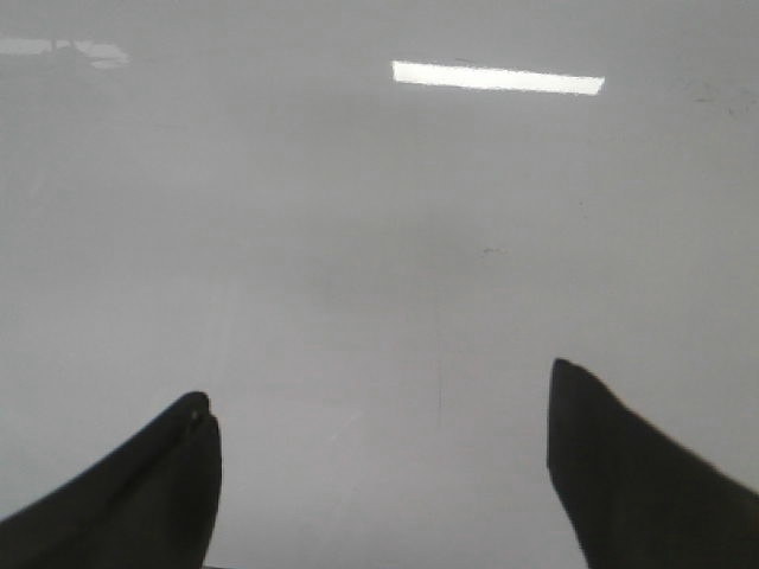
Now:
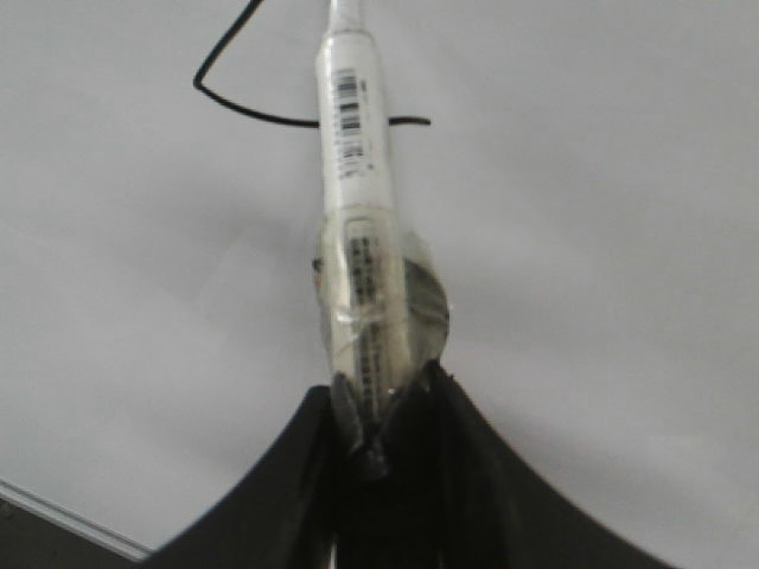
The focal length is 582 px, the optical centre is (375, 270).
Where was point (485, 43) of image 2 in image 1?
[236, 106]
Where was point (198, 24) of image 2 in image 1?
[108, 128]
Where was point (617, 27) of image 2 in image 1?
[283, 89]
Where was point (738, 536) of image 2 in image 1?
[442, 331]
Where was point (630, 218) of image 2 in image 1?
[319, 167]
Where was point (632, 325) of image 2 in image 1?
[342, 220]
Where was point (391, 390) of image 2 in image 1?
moved
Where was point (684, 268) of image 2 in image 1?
[349, 183]
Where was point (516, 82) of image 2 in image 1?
[253, 119]
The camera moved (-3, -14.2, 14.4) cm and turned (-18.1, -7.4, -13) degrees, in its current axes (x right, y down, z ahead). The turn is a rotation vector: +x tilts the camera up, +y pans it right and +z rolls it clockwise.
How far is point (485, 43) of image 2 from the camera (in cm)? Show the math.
In image 1: (236, 106)
Lens distortion: small
Without the rotation = (236, 106) rotated by (18.1, 7.4, 13) degrees = (366, -137)
Shift in y = -137 − 43 = -180 px
Pixels from centre = -137 − 270 = -407 px
Depth = (focal length × move down − pixels from centre × move ahead) / shift = (582 × (-14.2) − (-407) × 14.4) / (-180) = (-8264.4 − (-5860.8)) / (-180) = -2403.6 / (-180) = 13.4 cm
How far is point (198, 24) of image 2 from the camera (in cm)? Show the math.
In image 1: (108, 128)
Lens distortion: small
Without the rotation = (108, 128) rotated by (18.1, 7.4, 13) degrees = (225, -134)
Shift in y = -134 − 24 = -158 px
Pixels from centre = -134 − 270 = -404 px
Depth = (focal length × move down − pixels from centre × move ahead) / shift = (582 × (-14.2) − (-404) × 14.4) / (-158) = (-8264.4 − (-5817.6)) / (-158) = -2446.8 / (-158) = 15.5 cm
